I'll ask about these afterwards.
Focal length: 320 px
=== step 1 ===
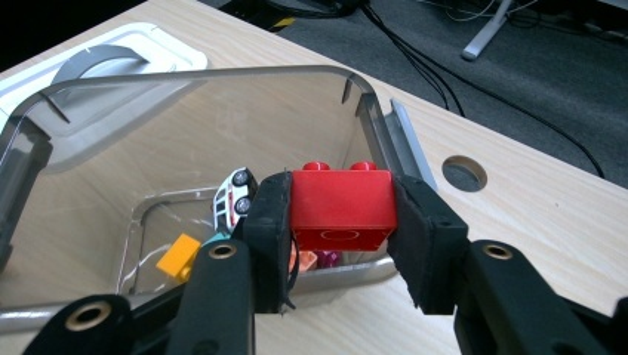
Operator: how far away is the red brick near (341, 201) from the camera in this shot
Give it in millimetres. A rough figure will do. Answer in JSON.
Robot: {"estimate_mm": 99}
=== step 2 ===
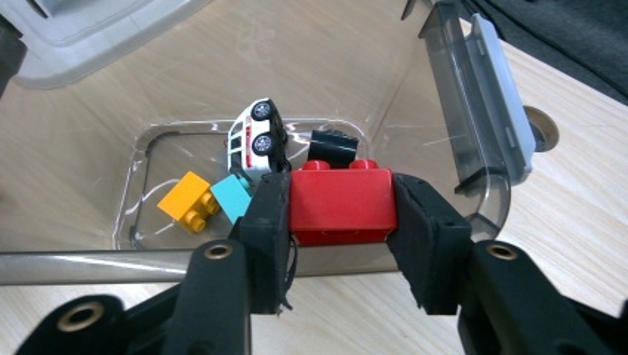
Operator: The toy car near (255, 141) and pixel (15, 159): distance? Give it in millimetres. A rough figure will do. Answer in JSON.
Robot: {"estimate_mm": 205}
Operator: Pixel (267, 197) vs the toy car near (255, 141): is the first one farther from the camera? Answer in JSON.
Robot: {"estimate": false}
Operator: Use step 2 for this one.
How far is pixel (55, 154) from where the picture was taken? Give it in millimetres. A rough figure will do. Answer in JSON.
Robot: {"estimate_mm": 261}
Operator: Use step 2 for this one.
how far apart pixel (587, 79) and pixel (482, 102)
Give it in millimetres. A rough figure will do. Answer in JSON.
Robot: {"estimate_mm": 1433}
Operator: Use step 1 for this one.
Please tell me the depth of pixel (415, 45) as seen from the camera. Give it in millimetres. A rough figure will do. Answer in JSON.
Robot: {"estimate_mm": 1595}
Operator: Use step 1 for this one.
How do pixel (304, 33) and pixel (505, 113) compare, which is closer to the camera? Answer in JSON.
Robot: {"estimate": "pixel (505, 113)"}
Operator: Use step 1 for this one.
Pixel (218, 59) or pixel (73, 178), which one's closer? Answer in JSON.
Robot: {"estimate": "pixel (73, 178)"}
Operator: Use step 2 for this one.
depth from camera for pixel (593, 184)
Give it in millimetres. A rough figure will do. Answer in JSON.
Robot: {"estimate_mm": 269}
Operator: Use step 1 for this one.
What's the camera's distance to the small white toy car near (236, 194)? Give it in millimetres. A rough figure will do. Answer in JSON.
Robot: {"estimate_mm": 273}
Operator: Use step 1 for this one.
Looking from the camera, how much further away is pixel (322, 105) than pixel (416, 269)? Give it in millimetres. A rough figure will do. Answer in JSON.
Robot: {"estimate_mm": 180}
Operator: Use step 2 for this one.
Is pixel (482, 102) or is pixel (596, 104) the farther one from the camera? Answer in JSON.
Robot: {"estimate": "pixel (596, 104)"}
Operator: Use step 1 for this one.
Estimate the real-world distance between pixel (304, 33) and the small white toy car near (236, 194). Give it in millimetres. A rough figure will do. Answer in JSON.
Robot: {"estimate_mm": 1518}
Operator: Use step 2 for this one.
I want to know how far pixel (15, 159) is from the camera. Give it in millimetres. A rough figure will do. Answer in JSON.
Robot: {"estimate_mm": 258}
